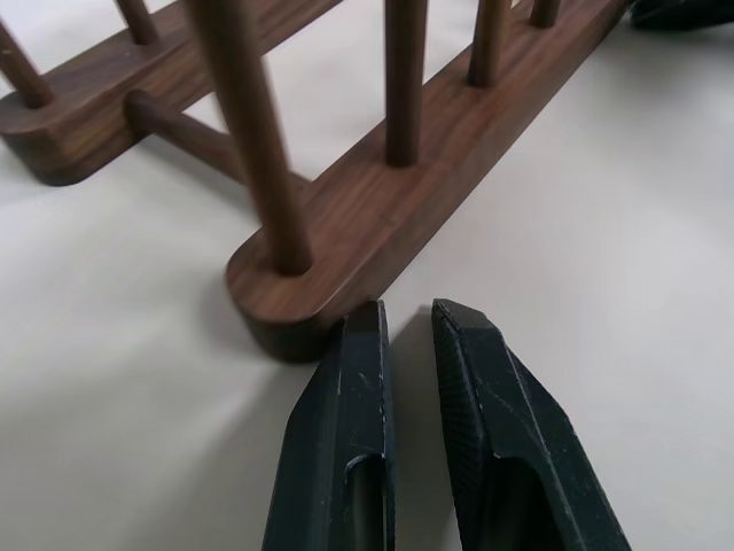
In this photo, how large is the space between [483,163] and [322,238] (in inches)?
2.18

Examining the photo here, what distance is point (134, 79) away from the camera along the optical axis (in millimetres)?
142

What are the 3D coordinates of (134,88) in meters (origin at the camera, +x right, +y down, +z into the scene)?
(-0.074, -0.060, 0.143)

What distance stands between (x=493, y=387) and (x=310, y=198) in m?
0.059

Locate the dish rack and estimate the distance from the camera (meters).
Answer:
(345,219), 0.098 meters

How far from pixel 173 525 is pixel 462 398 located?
6.1 centimetres

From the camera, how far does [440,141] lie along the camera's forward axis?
11.1 centimetres

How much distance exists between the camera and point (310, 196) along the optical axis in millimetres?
103

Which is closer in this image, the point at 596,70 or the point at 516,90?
the point at 516,90

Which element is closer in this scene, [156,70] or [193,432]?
[193,432]

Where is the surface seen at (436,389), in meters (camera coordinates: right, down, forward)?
(0.015, 0.024, 0.098)

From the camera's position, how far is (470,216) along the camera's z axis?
12.5 centimetres

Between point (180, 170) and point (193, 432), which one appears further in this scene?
point (180, 170)

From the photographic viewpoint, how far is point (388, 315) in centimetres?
10.9

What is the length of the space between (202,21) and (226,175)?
0.267ft

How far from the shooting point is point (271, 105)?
6.6 centimetres

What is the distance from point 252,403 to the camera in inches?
3.87

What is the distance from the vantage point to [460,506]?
7.1 centimetres
